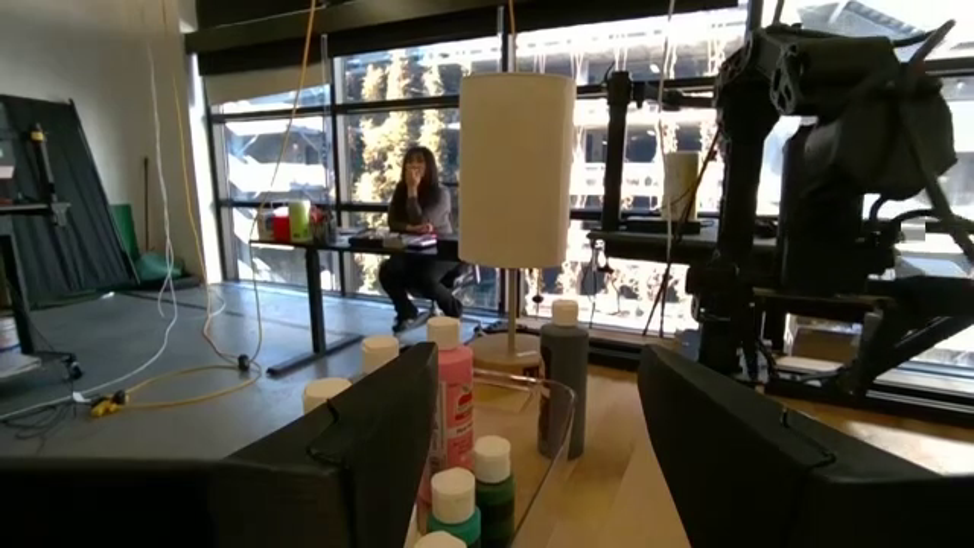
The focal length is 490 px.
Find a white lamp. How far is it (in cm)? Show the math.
Pixel: (515, 104)
Edge pixels: (517, 73), (517, 367)
Size in pixels = 367 − 73 = 294 px
Physical size ≈ 38.4 cm
Distance from the camera = focal length × physical size ÷ size in pixels = 490 × 38.4 ÷ 294 = 64.0 cm
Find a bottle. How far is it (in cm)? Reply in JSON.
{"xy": [563, 335], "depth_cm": 48.4}
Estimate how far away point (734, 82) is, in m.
0.58
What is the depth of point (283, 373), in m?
2.78
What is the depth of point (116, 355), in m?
3.02
